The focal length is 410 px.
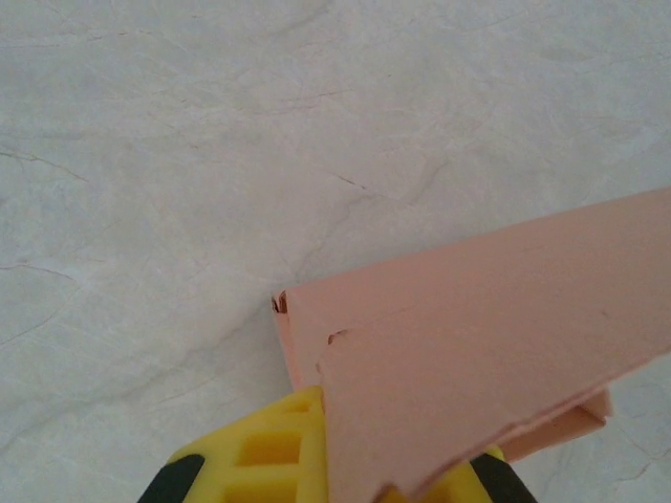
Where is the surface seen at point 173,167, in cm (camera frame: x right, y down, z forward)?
(-9.0, -4.9, 23.5)

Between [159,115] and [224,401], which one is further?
[159,115]

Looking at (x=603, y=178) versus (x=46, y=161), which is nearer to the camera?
(x=46, y=161)

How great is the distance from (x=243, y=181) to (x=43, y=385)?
0.484ft

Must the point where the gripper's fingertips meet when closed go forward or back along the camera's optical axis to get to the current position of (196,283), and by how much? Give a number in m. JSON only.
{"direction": "forward", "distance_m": 0.133}

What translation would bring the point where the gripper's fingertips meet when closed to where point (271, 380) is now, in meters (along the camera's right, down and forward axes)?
(-0.033, 0.034, 0.131)

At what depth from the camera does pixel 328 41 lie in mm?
268

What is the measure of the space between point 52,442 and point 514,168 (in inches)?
12.19

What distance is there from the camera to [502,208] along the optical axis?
10.52 inches

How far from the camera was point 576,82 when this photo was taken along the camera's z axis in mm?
297

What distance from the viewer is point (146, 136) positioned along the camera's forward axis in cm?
23.6

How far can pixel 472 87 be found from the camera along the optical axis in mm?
280

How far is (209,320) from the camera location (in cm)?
22.4

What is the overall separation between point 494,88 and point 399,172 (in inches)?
3.83

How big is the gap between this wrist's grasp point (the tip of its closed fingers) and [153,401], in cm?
15.6

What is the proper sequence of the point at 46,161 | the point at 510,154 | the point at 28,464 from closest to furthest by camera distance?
the point at 28,464
the point at 46,161
the point at 510,154

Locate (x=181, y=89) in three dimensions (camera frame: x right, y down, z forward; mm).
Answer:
(-88, -98, 245)

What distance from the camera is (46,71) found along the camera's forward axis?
0.23m

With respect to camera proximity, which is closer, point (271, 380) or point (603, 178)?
point (271, 380)

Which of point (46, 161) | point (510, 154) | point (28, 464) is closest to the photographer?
point (28, 464)

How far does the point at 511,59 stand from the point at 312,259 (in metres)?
0.20

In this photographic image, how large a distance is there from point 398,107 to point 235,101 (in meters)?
0.10

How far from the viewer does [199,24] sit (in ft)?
0.83

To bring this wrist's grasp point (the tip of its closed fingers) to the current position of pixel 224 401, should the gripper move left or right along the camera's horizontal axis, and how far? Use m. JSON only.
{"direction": "left", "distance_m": 0.056}

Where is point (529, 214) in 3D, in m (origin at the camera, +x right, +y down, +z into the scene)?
(0.132, -0.025, 0.270)

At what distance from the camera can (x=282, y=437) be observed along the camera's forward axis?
7.0 centimetres

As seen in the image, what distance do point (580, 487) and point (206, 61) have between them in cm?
34.2
